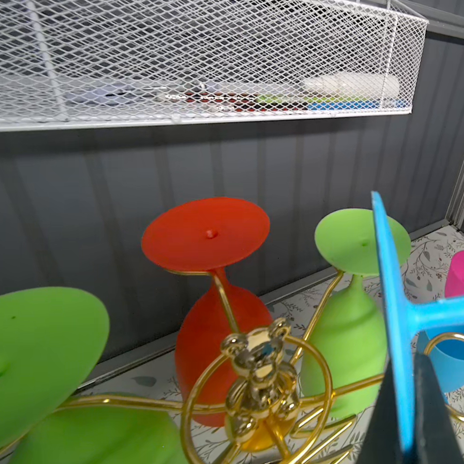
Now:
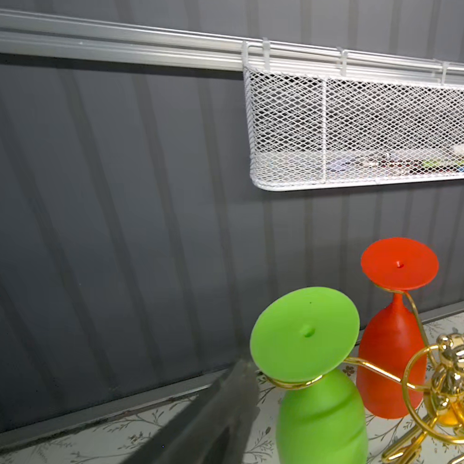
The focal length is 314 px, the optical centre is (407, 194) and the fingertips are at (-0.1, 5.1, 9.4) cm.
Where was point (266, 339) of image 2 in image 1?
out of view
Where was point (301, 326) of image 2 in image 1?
out of view
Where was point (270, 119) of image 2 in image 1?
out of view
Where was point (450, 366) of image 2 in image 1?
[247, 376]
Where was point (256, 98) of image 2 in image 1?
out of view
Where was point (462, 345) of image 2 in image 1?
[266, 343]
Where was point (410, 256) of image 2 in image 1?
[229, 221]
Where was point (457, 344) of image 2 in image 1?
[259, 342]
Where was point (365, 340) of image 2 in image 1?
[180, 344]
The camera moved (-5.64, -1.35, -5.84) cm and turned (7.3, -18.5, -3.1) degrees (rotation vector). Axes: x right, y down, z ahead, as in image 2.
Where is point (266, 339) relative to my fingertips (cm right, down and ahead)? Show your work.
In image 1: out of view, so can't triangulate
Depth by eye: about 21.8 cm
Right of the camera: about -9.8 cm
Down from the camera: about 9.5 cm
From the fingertips = (right, down, depth) - fingertips = (-9.8, 9.5, 21.8) - (-0.1, 5.1, 9.4) = (-9.7, 4.4, 12.4) cm
Between the fingers? no
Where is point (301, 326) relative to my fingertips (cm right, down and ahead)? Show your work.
In image 1: out of view, so can't triangulate
Depth by eye: about 23.1 cm
Right of the camera: about -7.9 cm
Down from the camera: about 9.1 cm
From the fingertips = (right, down, depth) - fingertips = (-7.9, 9.1, 23.1) - (-0.1, 5.1, 9.4) = (-7.8, 4.0, 13.7) cm
Between the fingers? no
